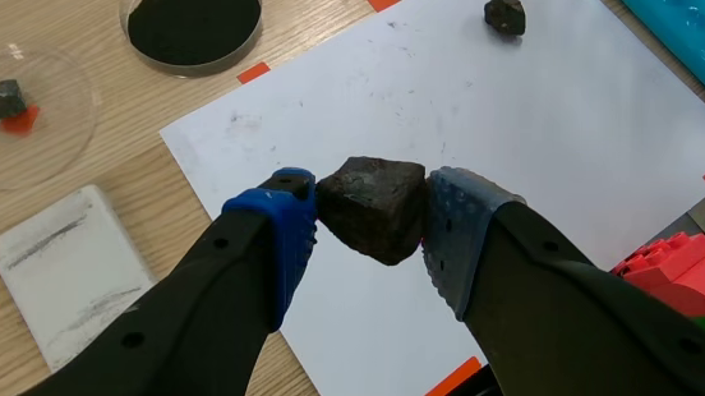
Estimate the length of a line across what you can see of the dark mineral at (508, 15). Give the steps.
Actual size ≈ 2.4 cm
Endpoints: (484, 15), (524, 15)
Size in the image = 524 - 484 = 40 px
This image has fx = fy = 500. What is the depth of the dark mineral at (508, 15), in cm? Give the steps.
Distance from the camera = focal length × actual size / size in the image = 500 × 2.4 / 40 = 30.0 cm
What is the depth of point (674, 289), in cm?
24.5
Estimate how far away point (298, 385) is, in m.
0.253
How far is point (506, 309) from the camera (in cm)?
10.3
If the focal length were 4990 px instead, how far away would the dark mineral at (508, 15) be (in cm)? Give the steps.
Distance from the camera = focal length × actual size / size in the image = 4990 × 2.4 / 40 = 299.4 cm
